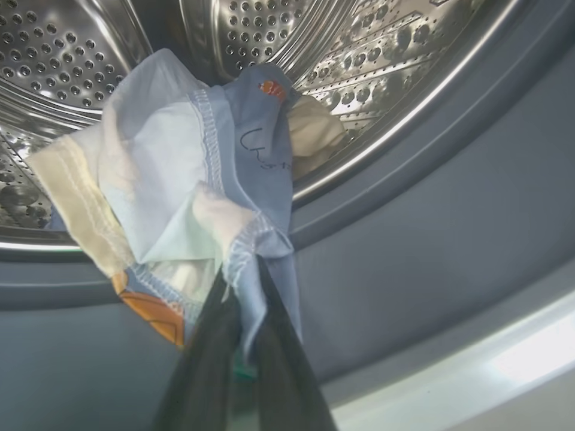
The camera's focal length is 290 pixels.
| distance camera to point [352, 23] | 0.306 m |
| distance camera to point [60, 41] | 0.269 m |
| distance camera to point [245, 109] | 0.157 m |
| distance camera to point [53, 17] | 0.261 m |
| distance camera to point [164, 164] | 0.135 m |
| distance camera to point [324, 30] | 0.322 m |
